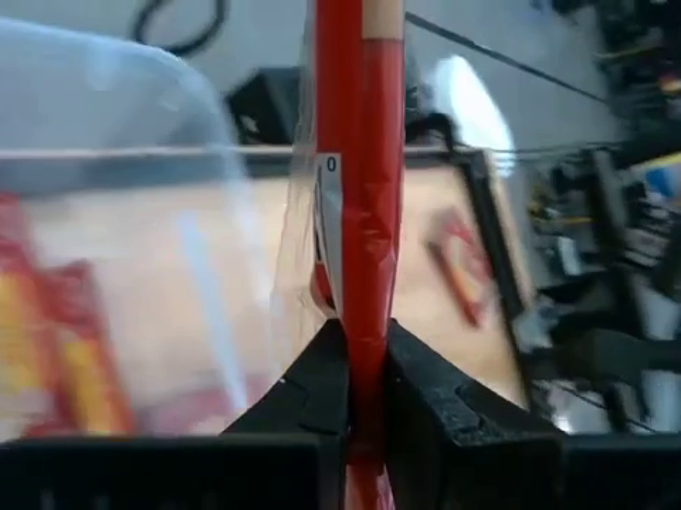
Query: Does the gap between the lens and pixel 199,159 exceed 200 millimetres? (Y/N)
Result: Y
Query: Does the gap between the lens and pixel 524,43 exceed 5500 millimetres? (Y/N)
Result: N
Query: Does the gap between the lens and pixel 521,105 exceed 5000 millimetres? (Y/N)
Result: N
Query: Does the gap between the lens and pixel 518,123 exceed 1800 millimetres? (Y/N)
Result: Y
